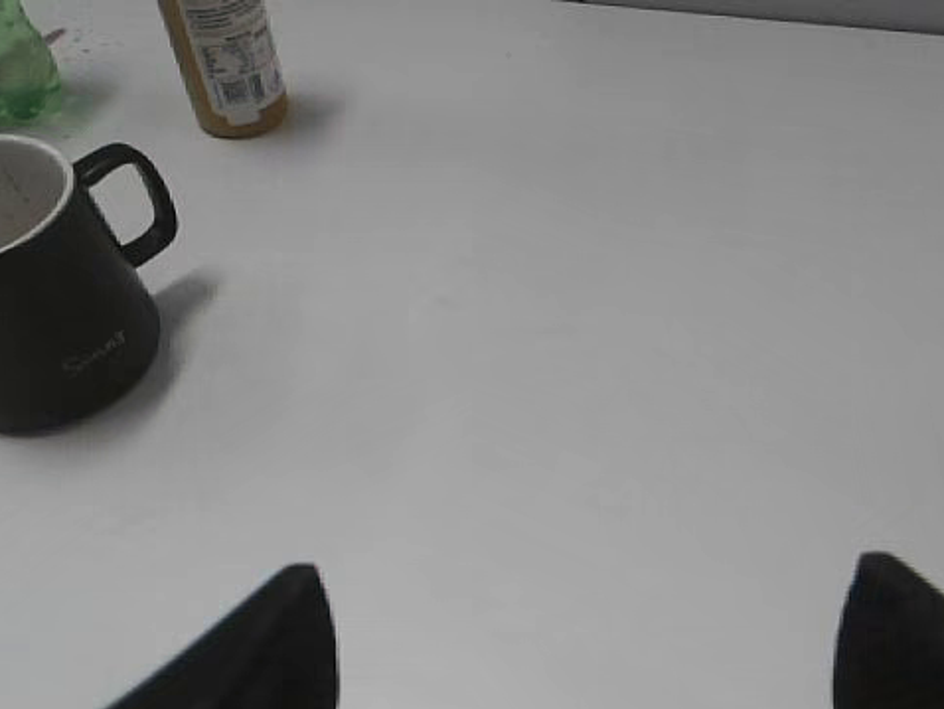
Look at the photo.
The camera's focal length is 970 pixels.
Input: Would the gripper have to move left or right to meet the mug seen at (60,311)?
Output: left
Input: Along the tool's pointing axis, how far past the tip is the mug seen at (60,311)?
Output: 0.263 meters
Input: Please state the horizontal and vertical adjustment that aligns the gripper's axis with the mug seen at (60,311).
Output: 0.197 meters left and 0.036 meters down
